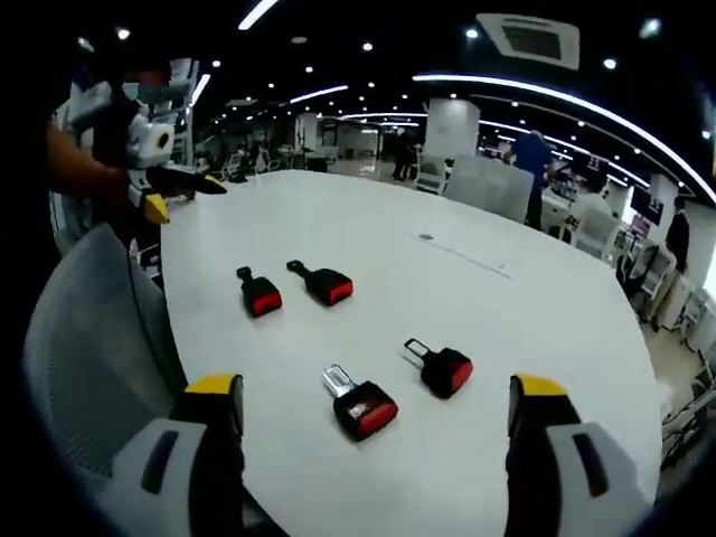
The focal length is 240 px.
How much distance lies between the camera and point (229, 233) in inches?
22.83

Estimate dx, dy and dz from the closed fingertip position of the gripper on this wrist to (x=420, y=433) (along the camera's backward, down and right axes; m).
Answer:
(-0.064, 0.093, 0.048)

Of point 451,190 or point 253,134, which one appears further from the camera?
point 253,134

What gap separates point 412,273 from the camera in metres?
0.449

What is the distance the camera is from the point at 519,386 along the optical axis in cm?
8.4

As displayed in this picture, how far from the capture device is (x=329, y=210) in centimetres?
77.9

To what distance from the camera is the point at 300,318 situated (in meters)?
0.324

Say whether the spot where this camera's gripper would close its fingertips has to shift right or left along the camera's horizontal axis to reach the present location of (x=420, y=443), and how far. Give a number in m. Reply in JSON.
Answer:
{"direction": "right", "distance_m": 0.047}

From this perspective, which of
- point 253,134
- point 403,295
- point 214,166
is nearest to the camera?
point 403,295

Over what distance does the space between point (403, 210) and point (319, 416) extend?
75.9cm

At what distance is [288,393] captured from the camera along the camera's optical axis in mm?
220

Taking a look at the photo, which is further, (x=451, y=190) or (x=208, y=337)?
(x=451, y=190)

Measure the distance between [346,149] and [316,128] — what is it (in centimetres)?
117.2

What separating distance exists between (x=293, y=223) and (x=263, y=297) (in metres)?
0.395

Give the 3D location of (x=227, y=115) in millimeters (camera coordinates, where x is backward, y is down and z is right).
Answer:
(-4495, -4323, -3760)

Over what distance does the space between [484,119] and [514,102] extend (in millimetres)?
1268

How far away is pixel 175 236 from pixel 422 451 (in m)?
0.819

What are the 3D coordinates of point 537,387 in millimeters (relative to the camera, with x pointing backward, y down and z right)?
(-78, 51, 78)

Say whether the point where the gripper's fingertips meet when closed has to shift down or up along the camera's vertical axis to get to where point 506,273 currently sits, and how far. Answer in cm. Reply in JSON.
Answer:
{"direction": "up", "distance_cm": 6.6}

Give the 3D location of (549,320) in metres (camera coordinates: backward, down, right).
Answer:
(-0.339, 0.085, 0.342)

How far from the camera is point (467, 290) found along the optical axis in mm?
410

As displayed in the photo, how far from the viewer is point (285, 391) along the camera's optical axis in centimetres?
22.2

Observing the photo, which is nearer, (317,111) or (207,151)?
(207,151)

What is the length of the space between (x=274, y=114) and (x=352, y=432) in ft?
24.010

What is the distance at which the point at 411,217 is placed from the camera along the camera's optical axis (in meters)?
0.770

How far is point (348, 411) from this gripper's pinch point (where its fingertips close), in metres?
0.087

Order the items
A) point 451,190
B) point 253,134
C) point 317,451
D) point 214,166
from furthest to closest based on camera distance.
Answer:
point 253,134
point 214,166
point 451,190
point 317,451
